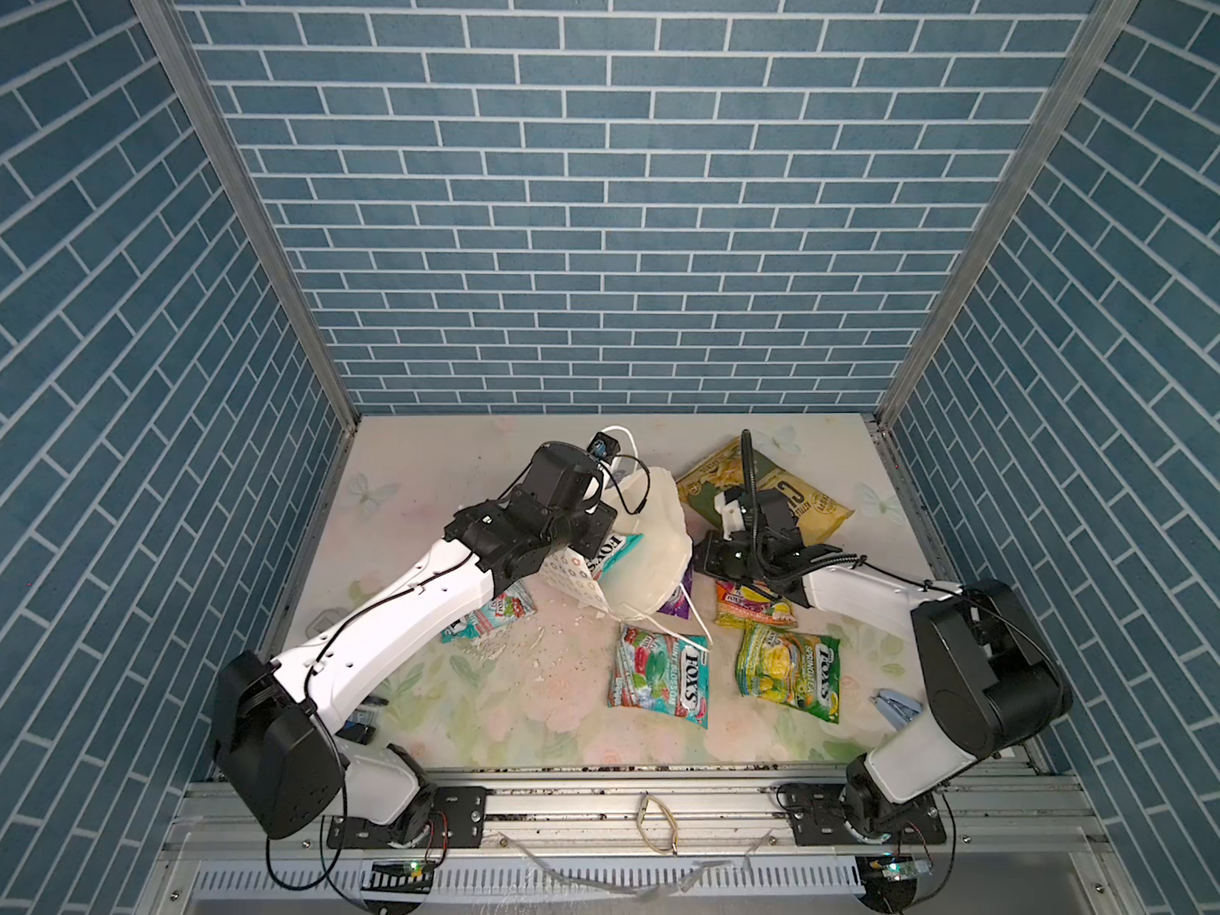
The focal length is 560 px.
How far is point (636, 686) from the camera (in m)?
0.83
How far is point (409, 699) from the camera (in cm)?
85.7
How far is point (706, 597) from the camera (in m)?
0.96
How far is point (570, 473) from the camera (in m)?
0.58
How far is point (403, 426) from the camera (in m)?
1.23
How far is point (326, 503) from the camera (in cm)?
115.7
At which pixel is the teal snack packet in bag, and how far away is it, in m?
(657, 672), 0.841 m
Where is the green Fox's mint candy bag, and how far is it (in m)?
(516, 604), 0.927 m
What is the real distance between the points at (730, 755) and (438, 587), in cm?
55.2
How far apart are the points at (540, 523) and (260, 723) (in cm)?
28.7
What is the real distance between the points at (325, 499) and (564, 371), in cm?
56.0
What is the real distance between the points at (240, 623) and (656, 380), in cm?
86.7
